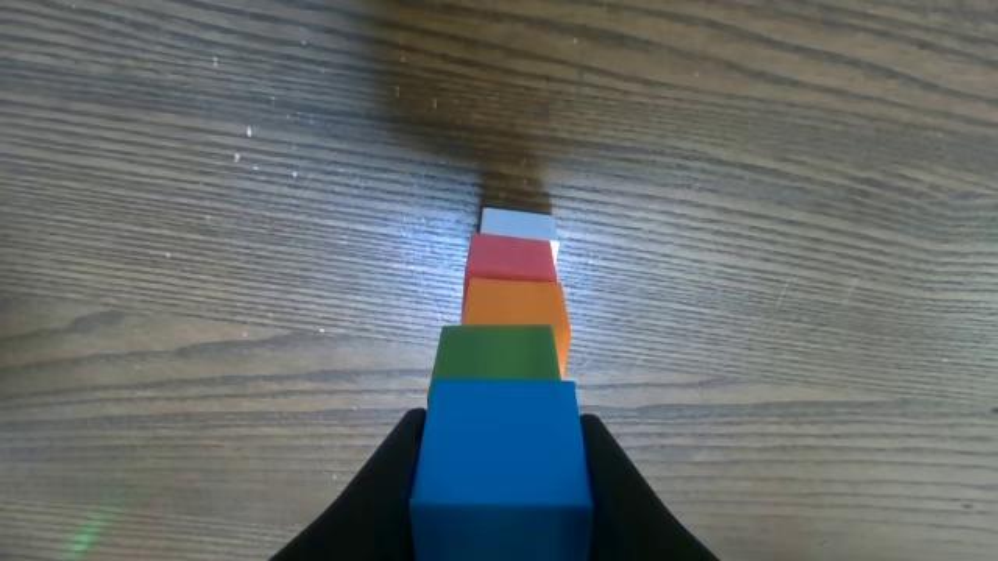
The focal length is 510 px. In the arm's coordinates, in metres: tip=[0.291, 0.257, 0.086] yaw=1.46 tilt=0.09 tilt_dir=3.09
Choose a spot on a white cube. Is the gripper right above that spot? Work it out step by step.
White cube: at (518, 223)
Where the gripper would land: (503, 257)
Error right in the image ≈ 0.005 m
Error up in the image ≈ 0.018 m
Image right, in the arm's axes = (cos(yaw), sin(yaw)) = (cos(1.46), sin(1.46)) = (0.111, 0.994)
Image up, in the arm's axes = (-sin(yaw), cos(yaw)) = (-0.994, 0.111)
Move = error right × image right + error up × image up = 0.005 × (0.111, 0.994) + 0.018 × (-0.994, 0.111) = (-0.017, 0.007) m
New position = tip + move = (0.291, 0.257) + (-0.017, 0.007) = (0.274, 0.264) m
Distance to move = √((-0.017)² + 0.007²) = 0.018 m
Lined up (within 0.02 m)? 0.018 < 0.02, so yes
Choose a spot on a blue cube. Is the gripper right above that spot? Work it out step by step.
Blue cube: at (499, 466)
Where the gripper would land: (503, 257)
Error right in the image ≈ 0.001 m
Error up in the image ≈ 0.013 m (measured parallel to the ground, though from here the point appears below the landing spot)
Image right, in the arm's axes = (cos(yaw), sin(yaw)) = (cos(1.46), sin(1.46)) = (0.111, 0.994)
Image up, in the arm's axes = (-sin(yaw), cos(yaw)) = (-0.994, 0.111)
Move = error right × image right + error up × image up = 0.001 × (0.111, 0.994) + 0.013 × (-0.994, 0.111) = (-0.013, 0.002) m
New position = tip + move = (0.291, 0.257) + (-0.013, 0.002) = (0.278, 0.259) m
Distance to move = √((-0.013)² + 0.002²) = 0.013 m
Lined up (within 0.02 m)? 0.013 < 0.02, so yes
